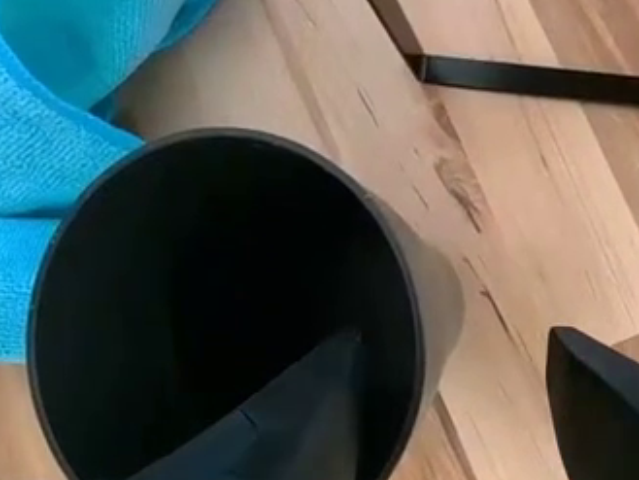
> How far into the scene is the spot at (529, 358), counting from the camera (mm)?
About 217 mm.
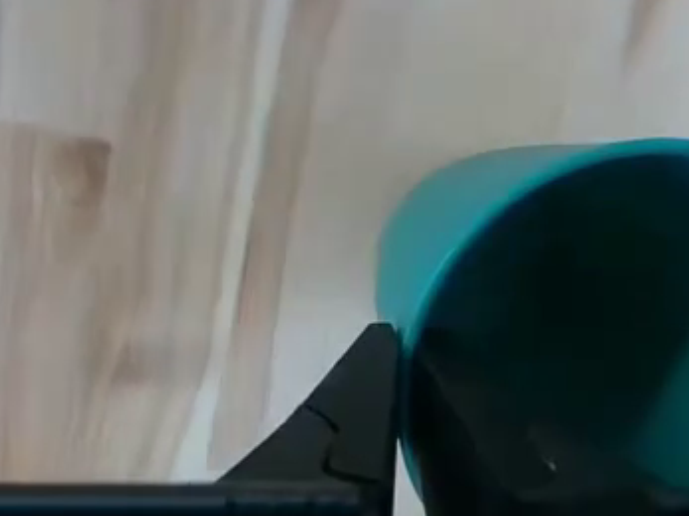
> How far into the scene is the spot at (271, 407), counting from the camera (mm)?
About 211 mm.
